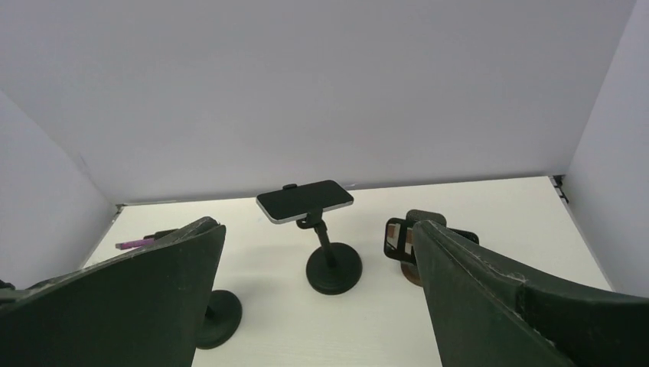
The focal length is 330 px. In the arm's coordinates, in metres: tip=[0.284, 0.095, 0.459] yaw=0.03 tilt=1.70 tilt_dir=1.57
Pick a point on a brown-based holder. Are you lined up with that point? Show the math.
Brown-based holder: at (399, 241)
Where the gripper would land if it went straight down: below the picture
Gap right in the picture ≈ 0.061 m
Gap up in the picture ≈ 0.251 m
Picture right, in the arm's axes = (cos(yaw), sin(yaw)) = (cos(0.03), sin(0.03)) = (1.000, 0.030)
Picture up, in the arm's axes = (-sin(yaw), cos(yaw)) = (-0.030, 1.000)
Move = gap right × picture right + gap up × picture up = 0.061 × (1.000, 0.030) + 0.251 × (-0.030, 1.000) = (0.053, 0.253) m
New position = tip + move = (0.284, 0.095) + (0.053, 0.253) = (0.337, 0.348) m
Distance to move = √(0.053² + 0.253²) = 0.258 m
Lined up (within 0.02 m)? 0.258 ≥ 0.02, so no
